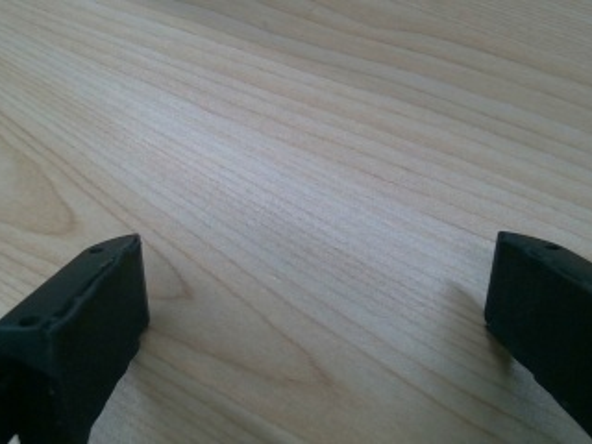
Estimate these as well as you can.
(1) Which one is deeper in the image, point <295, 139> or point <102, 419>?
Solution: Point <295, 139> is the more distant one.
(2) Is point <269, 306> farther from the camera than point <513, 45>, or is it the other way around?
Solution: Point <513, 45> is the more distant one.
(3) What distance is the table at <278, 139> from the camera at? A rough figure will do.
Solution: Close to 13 cm.
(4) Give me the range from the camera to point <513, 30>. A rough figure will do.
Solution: Approximately 16 cm.
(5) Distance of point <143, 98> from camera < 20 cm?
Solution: yep
